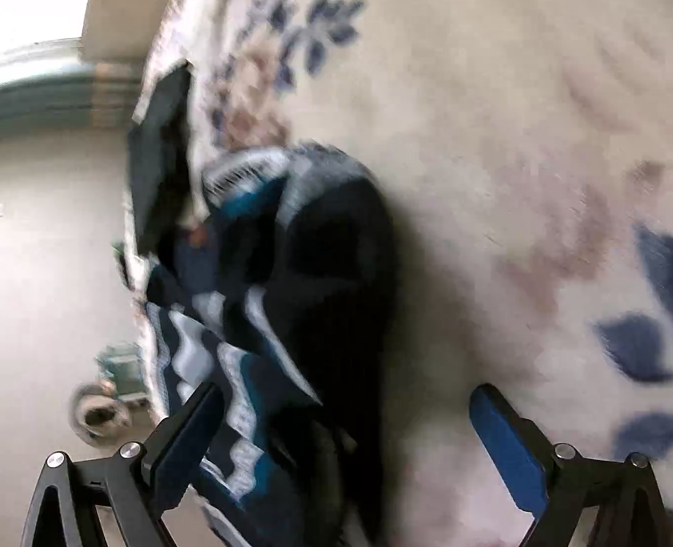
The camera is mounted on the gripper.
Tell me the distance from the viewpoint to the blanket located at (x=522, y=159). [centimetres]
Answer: Roughly 7.6 cm from the viewpoint.
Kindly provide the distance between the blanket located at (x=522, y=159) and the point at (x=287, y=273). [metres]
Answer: Around 0.086 m, point to point.
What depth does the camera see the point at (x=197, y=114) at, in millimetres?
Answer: 310 mm from the camera.
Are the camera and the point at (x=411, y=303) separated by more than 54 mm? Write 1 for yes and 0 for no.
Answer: 1
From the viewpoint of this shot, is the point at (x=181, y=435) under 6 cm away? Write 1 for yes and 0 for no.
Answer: 0
